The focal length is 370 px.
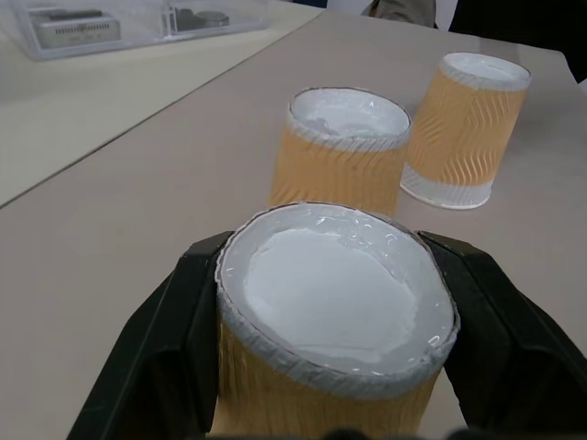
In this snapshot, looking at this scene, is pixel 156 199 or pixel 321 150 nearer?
pixel 321 150

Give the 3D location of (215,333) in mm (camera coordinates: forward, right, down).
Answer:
(72, -15, 22)

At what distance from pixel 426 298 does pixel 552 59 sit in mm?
726

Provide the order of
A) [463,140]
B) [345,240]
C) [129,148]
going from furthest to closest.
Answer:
[129,148] → [463,140] → [345,240]

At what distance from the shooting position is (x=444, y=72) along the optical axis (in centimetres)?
22.6

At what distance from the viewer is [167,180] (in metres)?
0.259

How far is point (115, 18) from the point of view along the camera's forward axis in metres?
0.431

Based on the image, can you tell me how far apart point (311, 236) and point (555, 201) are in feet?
0.923

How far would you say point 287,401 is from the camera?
6.4 cm

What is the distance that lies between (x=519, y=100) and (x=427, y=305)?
20.4 cm

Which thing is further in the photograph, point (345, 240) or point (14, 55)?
point (14, 55)

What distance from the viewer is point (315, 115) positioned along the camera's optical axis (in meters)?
0.158

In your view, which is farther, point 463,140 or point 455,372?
point 463,140

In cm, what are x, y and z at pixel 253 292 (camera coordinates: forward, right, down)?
(7.1, -0.8, 1.4)

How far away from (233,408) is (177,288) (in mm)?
27

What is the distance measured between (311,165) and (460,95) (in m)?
0.125

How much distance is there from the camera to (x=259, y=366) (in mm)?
65

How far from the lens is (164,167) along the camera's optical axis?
0.270 meters

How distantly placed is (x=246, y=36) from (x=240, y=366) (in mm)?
557

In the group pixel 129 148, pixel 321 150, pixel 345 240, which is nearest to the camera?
pixel 345 240

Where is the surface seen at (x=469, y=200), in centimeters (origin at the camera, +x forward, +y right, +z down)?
(25.6, 12.3, -1.4)

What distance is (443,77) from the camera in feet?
0.743

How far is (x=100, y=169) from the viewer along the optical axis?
26.4 centimetres
